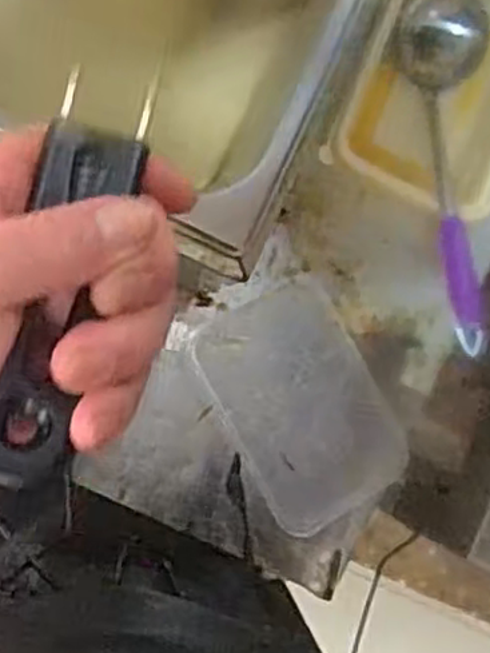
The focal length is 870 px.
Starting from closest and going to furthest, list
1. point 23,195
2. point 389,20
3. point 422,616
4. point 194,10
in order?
point 23,195
point 194,10
point 389,20
point 422,616

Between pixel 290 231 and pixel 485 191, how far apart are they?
0.450ft

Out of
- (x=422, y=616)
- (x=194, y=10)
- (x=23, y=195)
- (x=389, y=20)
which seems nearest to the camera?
(x=23, y=195)

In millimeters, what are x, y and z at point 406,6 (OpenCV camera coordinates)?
(115, -228, 626)

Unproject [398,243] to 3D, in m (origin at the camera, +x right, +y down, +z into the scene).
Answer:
(0.112, -0.060, 0.642)

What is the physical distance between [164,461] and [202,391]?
55 millimetres

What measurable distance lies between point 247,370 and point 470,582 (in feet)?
3.161

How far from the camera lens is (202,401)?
61.1 centimetres

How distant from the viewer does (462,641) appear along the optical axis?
59.43 inches

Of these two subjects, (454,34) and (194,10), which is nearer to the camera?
(194,10)

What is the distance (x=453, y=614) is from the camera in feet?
4.919

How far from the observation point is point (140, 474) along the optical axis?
600mm

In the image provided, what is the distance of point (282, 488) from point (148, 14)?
328mm

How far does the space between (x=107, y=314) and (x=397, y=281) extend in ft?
1.361

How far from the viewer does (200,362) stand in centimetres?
61.3

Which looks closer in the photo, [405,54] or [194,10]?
[194,10]

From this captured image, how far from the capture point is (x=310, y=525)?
0.622 m

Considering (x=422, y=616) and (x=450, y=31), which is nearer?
(x=450, y=31)

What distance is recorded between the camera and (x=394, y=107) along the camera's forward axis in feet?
2.093

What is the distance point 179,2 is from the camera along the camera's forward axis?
0.459 meters

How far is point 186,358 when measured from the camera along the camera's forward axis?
2.005ft

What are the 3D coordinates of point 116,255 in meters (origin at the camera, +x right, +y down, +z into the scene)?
(-0.038, -0.021, 0.255)

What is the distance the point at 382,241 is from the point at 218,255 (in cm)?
21.3
